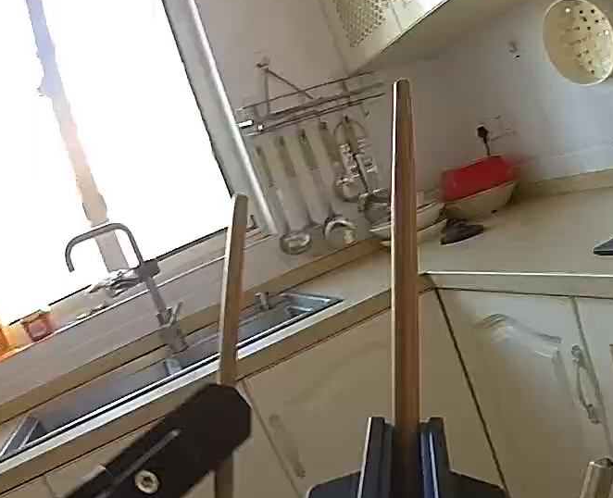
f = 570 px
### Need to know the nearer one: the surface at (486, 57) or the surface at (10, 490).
the surface at (10, 490)

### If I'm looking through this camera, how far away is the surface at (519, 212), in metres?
about 1.43 m

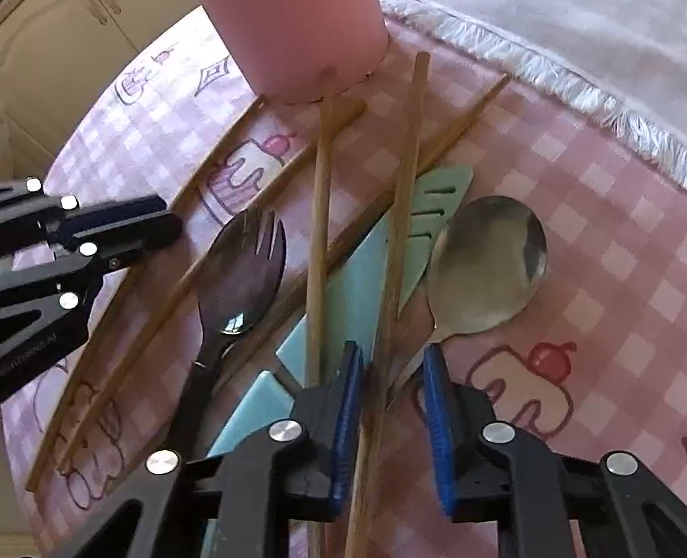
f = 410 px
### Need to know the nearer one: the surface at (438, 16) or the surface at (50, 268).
the surface at (50, 268)

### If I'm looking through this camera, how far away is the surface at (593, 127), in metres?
about 0.14 m

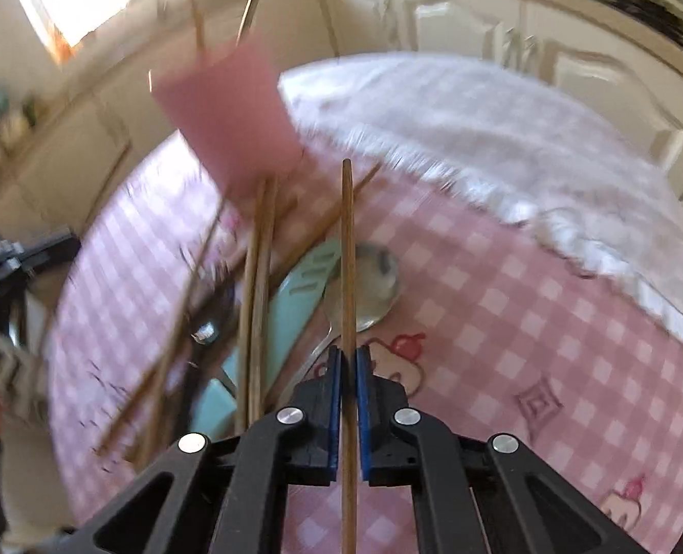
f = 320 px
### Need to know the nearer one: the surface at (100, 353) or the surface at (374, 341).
the surface at (374, 341)

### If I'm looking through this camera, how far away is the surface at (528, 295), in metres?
about 0.14 m

